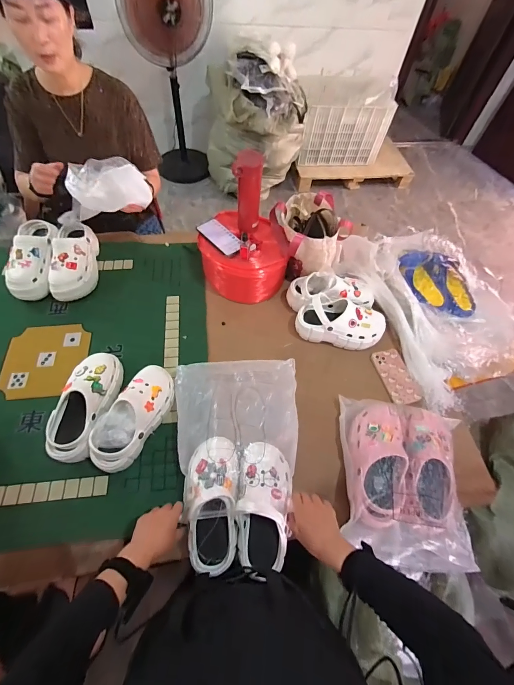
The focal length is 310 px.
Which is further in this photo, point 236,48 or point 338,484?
point 236,48

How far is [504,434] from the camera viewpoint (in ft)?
3.062

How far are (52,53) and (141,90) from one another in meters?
1.344

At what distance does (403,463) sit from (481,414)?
1.069 metres

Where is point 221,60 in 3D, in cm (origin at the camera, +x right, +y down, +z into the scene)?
(-19.9, -156.2, 172.6)

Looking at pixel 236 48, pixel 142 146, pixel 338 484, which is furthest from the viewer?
pixel 236 48

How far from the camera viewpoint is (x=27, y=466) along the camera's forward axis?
2.277 ft

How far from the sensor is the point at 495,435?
961 millimetres

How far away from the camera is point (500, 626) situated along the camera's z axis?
1.078m

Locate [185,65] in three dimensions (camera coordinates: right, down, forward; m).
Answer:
(-0.390, -1.507, 1.698)

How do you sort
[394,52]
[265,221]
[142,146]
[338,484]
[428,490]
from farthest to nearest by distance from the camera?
[394,52], [142,146], [265,221], [338,484], [428,490]

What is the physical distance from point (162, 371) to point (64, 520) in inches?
14.36

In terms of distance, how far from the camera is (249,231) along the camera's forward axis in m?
0.930

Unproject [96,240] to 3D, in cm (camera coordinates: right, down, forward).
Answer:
(-49.4, -31.3, 96.0)

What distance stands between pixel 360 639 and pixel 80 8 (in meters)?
2.677

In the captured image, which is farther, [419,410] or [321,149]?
[321,149]

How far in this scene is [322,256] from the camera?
0.856 m

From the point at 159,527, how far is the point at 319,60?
2459mm

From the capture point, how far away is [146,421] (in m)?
0.678

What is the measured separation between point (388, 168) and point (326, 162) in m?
0.419

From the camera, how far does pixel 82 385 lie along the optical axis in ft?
2.220

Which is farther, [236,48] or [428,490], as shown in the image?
[236,48]

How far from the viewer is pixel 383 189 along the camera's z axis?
2.156 metres
